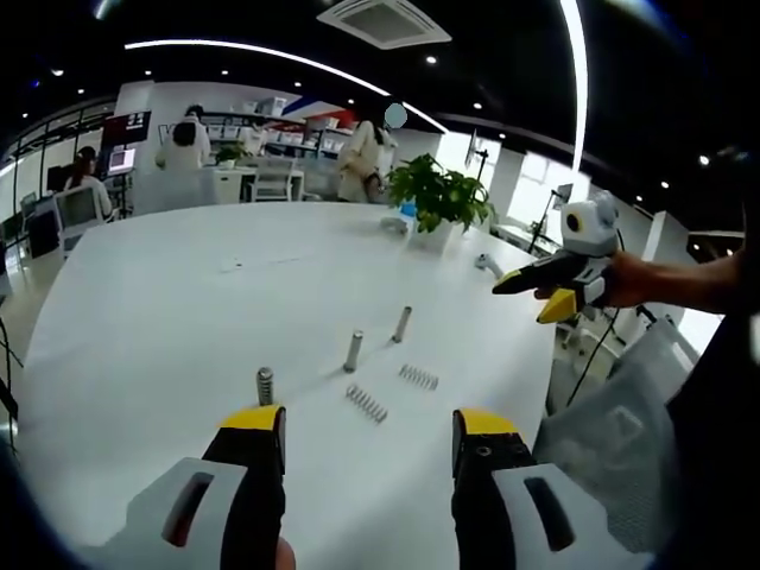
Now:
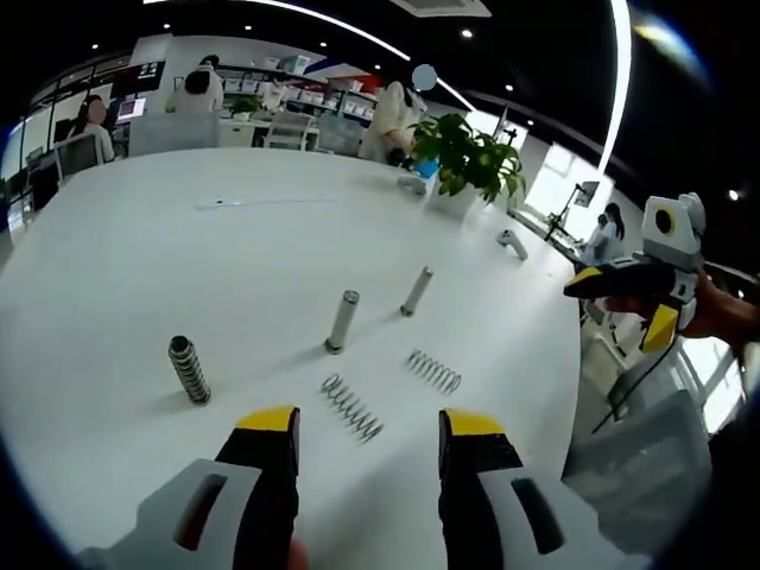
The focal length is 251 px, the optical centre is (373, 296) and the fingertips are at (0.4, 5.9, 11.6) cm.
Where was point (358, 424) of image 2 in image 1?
[371, 415]
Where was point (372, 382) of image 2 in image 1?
[377, 389]
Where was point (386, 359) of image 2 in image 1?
[385, 373]
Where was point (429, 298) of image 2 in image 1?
[413, 327]
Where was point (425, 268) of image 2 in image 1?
[406, 306]
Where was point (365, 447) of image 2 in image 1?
[377, 428]
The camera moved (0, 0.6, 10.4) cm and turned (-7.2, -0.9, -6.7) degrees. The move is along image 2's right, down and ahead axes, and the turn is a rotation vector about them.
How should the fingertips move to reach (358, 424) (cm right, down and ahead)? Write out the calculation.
Match in image 1: (371, 415)
Lens distortion: small
Without the rotation = (371, 415) rotated by (7.2, 0.9, 6.7) degrees = (364, 378)
Disparity in y = 378 - 424 = -46 px
Pixels from centre = 378 - 296 = 82 px
Depth = (focal length * move down - pixels from centre * move ahead) / disparity = (251 * 0.6 - 82 * 10.4) / (-46) = (150.6 - 852.8) / (-46) = -702.2 / (-46) = 15.3 cm
Right of the camera: about -1.0 cm
Down from the camera: about 8.6 cm
Offset = (right, down, depth) - fingertips = (-1.0, 8.6, 15.3) - (0.4, 5.9, 11.6) = (-1.4, 2.7, 3.7) cm
Is that point where the fingertips would close? no
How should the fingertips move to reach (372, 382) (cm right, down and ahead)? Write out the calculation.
Match in image 1: (377, 389)
Lens distortion: too large to triangulate
Depth: about 19.1 cm
Right of the camera: about -0.1 cm
Down from the camera: about 6.9 cm
Offset = (right, down, depth) - fingertips = (-0.1, 6.9, 19.1) - (0.4, 5.9, 11.6) = (-0.5, 1.0, 7.5) cm
Is that point where the fingertips would close? no
